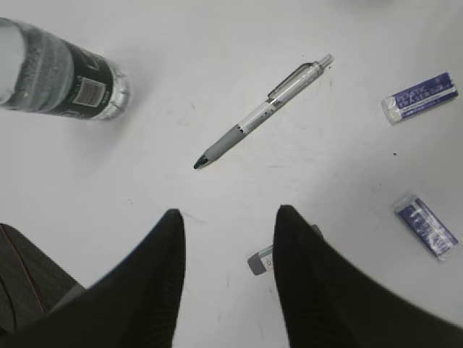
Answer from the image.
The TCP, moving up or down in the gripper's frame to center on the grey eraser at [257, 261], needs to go 12 cm down.
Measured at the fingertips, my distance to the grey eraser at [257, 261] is 18 cm.
